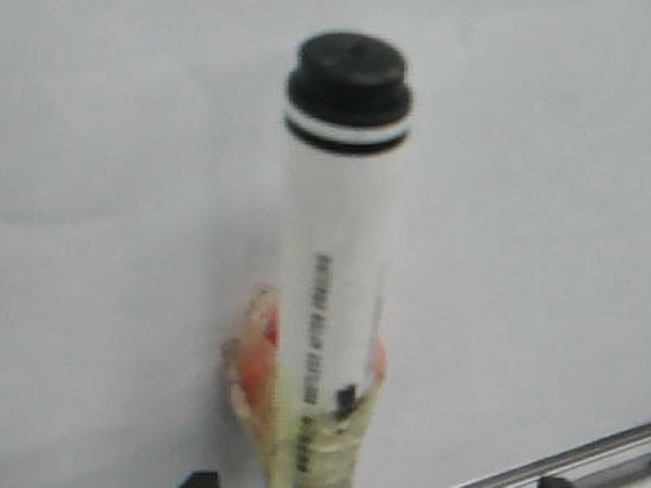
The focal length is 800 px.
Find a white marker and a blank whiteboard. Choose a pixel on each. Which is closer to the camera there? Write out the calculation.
White marker: at (347, 92), depth ≈ 9.6 cm
Blank whiteboard: at (648, 220), depth ≈ 17.3 cm
Comparison: 9.6 < 17.3
Closer to the camera: white marker
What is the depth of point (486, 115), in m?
0.135
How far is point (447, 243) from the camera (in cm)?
15.2
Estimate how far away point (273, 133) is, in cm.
12.1
